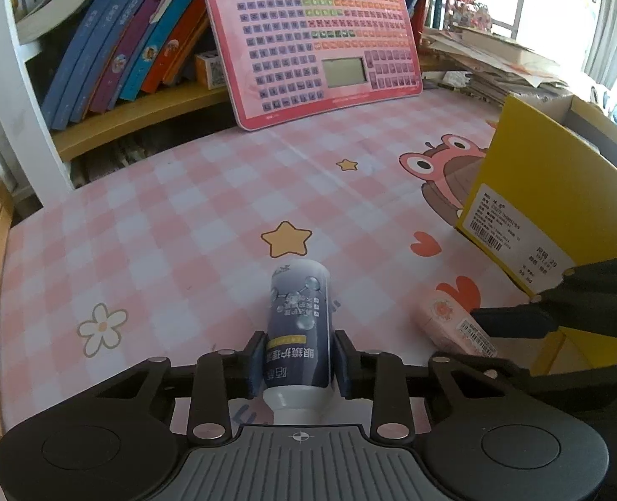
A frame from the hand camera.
Input: Please tell me the depth of the bookshelf @ column 133, row 57 as seen from the camera.
Options: 18.5 cm | 27.7 cm | 12.3 cm
Output: 27.7 cm
Input: checking depth order, the point at column 164, row 185 or the point at column 379, row 154 nearer the camera?
Options: the point at column 379, row 154 | the point at column 164, row 185
Output: the point at column 164, row 185
Input: How far away from the viewer does the dark blue bottle @ column 299, row 331 sit?
Options: 13.1 cm | 6.8 cm
Output: 13.1 cm
Input: dist the dark blue bottle @ column 299, row 331 to the tabletop @ column 175, row 226?
Options: 29.9 cm | 14.7 cm
Output: 14.7 cm
Input: Along the optical axis, what's the offset from the point at column 152, row 265 to the point at column 396, row 225?
Options: 9.3 cm | 4.7 cm | 6.6 cm | 3.3 cm
Output: 3.3 cm
Input: How far is the bookshelf @ column 133, row 57 from the point at column 152, row 265?
Options: 27.0 cm | 53.6 cm | 13.6 cm | 6.8 cm
Output: 27.0 cm
Input: Now determine: the tabletop @ column 175, row 226 or the point at column 446, row 297, which is farther from the camera?
Options: the point at column 446, row 297 | the tabletop @ column 175, row 226
Output: the tabletop @ column 175, row 226
